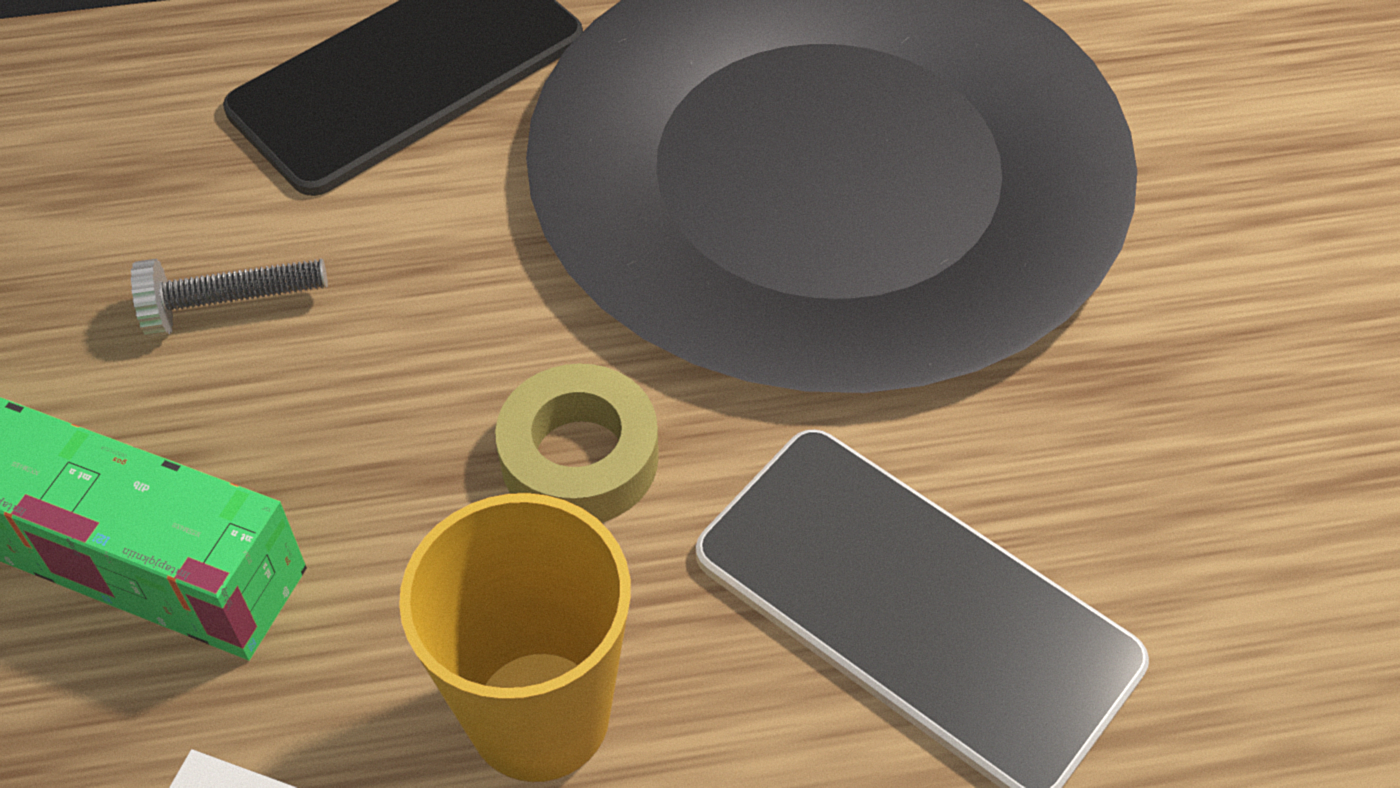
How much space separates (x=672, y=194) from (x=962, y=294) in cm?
12.4

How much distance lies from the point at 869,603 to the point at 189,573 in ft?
0.72

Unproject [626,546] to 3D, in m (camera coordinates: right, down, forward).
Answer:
(-0.026, 0.053, 0.575)

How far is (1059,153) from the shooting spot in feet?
2.19

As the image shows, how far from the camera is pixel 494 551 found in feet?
1.65

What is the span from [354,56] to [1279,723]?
452 millimetres

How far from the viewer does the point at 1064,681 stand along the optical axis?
537 mm

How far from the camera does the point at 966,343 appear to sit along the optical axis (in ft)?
2.00

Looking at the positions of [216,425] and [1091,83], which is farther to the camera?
[1091,83]

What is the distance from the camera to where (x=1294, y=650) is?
1.811 ft

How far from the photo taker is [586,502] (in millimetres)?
568

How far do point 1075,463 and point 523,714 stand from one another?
23.6cm

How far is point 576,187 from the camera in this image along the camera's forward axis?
655 millimetres

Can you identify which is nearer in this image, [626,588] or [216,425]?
[626,588]

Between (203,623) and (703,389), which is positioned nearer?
(203,623)

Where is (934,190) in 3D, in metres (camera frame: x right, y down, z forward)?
(0.095, -0.082, 0.665)

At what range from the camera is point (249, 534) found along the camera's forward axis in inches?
20.69
